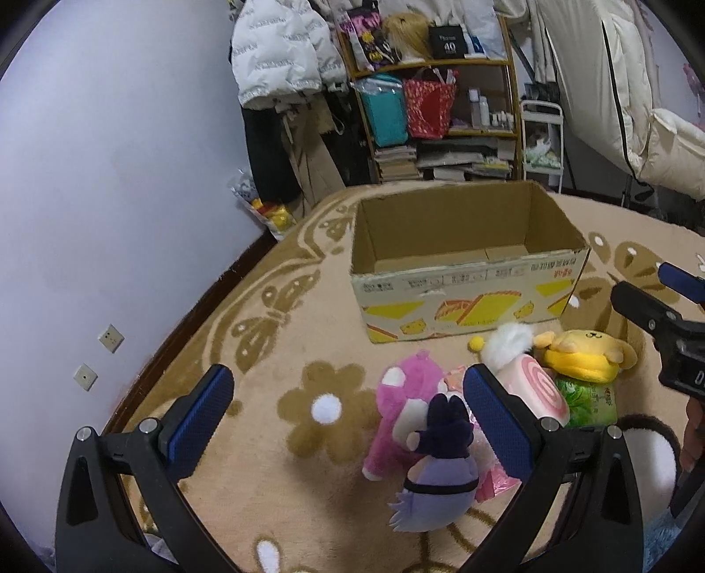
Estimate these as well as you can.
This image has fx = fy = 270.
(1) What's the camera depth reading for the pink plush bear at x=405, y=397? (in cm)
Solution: approximately 20.6 centimeters
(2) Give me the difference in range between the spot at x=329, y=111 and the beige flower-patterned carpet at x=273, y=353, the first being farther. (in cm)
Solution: approximately 71.7 centimeters
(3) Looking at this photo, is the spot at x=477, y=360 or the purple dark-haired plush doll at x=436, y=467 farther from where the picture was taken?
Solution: the spot at x=477, y=360
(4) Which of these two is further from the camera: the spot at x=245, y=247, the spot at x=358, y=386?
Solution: the spot at x=245, y=247
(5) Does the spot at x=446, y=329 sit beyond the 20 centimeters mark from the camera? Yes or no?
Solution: yes
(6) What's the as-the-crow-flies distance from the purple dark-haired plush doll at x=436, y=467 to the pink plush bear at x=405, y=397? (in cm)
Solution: approximately 6.9 centimeters
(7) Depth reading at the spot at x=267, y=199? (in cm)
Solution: approximately 116.0 centimeters
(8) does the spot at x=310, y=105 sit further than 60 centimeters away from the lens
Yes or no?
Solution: yes
